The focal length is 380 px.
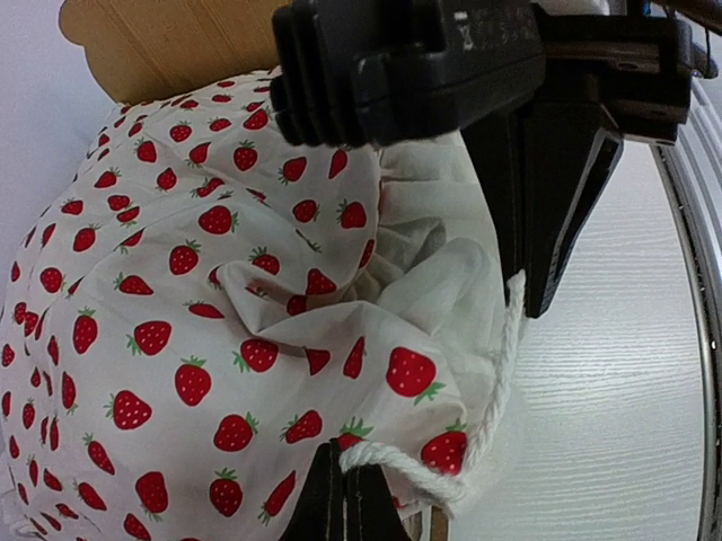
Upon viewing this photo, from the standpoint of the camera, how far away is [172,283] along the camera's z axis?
17.7 cm

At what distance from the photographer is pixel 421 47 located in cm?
4.3

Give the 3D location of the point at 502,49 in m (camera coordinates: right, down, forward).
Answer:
(0.025, -0.036, 0.053)

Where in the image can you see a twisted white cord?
(501, 371)

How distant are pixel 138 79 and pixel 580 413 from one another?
0.538 meters

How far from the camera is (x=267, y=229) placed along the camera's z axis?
19.8 cm

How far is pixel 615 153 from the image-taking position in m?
0.119

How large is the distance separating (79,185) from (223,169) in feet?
0.394

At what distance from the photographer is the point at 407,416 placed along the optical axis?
0.109 m

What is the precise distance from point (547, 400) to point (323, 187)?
224 mm

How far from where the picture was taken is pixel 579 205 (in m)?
0.133

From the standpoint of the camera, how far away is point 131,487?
0.129 metres

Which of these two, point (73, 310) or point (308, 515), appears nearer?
point (308, 515)

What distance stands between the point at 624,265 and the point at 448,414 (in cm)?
26.6

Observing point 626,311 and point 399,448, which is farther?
point 626,311

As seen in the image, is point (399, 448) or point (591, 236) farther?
point (591, 236)

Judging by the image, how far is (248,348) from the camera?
0.163 metres

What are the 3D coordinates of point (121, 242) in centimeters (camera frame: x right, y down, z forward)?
(-12.3, -1.1, 18.1)
